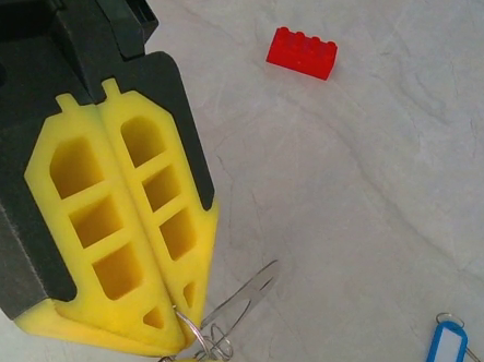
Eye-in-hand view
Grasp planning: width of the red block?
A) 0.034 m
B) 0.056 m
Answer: A
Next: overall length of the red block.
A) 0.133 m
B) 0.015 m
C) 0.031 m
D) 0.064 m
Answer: D
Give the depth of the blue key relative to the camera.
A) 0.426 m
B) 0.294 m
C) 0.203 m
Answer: B
